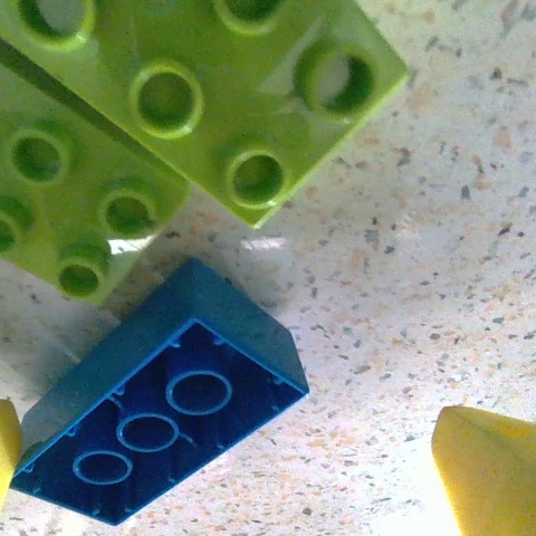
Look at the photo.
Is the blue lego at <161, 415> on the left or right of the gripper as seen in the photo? left
